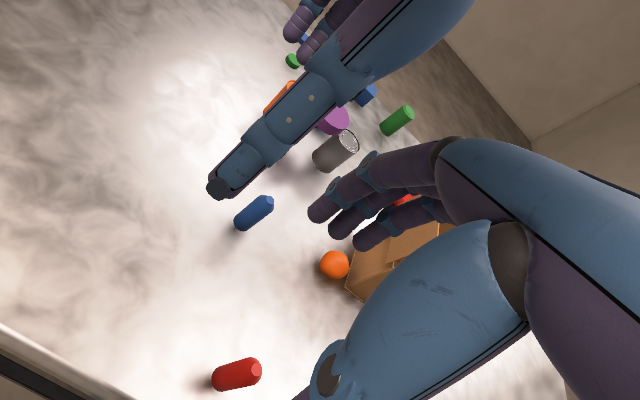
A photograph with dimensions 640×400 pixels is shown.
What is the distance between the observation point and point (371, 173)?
0.581 ft

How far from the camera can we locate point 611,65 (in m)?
4.719

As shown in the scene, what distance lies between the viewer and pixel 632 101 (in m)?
4.637

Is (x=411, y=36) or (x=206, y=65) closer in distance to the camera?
(x=411, y=36)

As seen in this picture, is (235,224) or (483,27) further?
(483,27)

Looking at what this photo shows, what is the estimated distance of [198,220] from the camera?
1.890 ft

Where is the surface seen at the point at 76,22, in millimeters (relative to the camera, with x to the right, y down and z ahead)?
(-387, -282, 592)

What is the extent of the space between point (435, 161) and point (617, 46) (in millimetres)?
6015

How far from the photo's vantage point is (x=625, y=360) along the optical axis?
56 mm

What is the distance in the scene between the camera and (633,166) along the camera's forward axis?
4.016 meters

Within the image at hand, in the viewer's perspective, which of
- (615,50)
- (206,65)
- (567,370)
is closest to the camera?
(567,370)

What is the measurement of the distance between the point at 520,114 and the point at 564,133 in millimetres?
629

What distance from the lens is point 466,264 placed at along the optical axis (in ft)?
0.266

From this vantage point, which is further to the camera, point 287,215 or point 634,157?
point 634,157

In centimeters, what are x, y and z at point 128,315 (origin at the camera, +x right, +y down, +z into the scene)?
(-23.5, 14.2, 45.8)

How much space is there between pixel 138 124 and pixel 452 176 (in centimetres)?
58.3

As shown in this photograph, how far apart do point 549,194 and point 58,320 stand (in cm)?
49.3

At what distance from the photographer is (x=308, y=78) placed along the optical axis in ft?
0.457

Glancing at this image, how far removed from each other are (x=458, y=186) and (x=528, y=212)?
0.027 metres

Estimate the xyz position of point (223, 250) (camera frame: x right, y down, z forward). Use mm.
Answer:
(-150, 79, 581)

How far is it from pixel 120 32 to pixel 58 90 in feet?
0.578

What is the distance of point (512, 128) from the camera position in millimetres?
5323

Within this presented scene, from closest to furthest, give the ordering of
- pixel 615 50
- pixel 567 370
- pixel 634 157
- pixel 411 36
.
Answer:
pixel 567 370 → pixel 411 36 → pixel 634 157 → pixel 615 50
